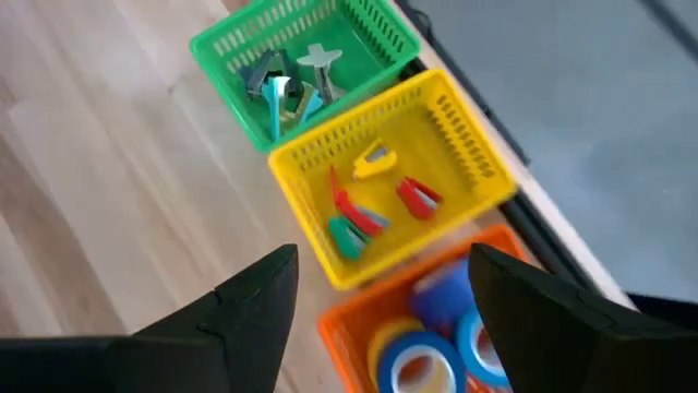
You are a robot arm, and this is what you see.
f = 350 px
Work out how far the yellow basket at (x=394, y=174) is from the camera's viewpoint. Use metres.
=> 0.316 metres
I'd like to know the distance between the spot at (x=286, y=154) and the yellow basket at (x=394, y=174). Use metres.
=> 0.100 metres
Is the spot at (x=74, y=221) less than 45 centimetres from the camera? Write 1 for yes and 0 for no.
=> 1
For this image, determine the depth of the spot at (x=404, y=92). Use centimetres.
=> 27.7 centimetres
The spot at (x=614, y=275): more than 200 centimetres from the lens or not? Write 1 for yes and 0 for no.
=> 0
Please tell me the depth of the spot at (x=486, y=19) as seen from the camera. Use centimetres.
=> 129.7 centimetres
